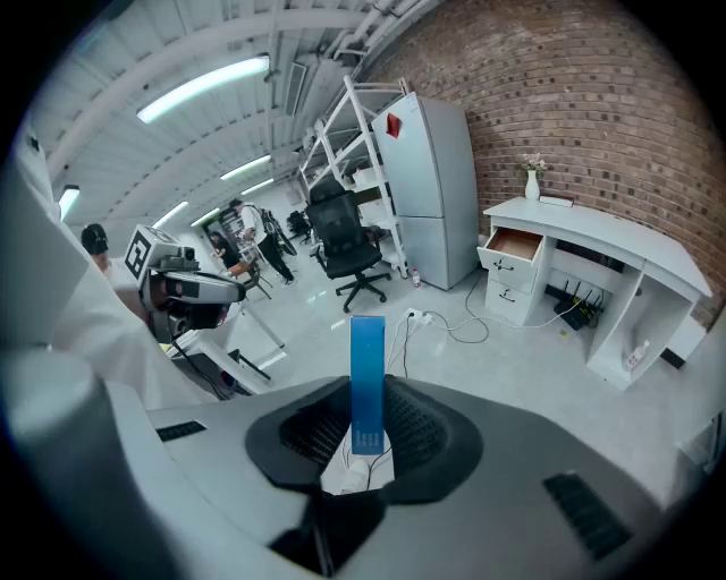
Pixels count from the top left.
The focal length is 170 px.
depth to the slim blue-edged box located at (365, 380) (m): 0.100
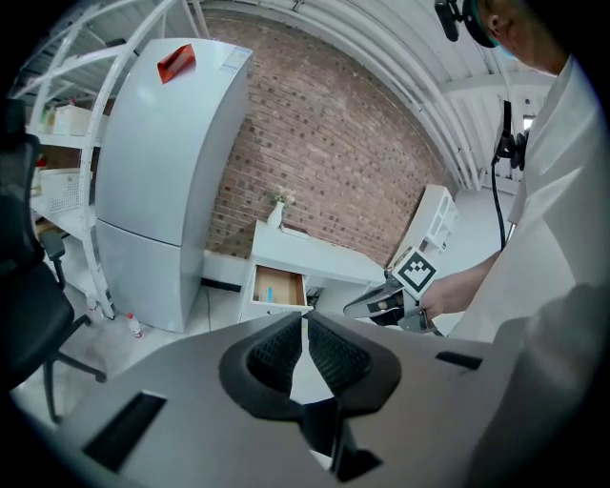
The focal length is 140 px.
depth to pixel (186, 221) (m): 0.537
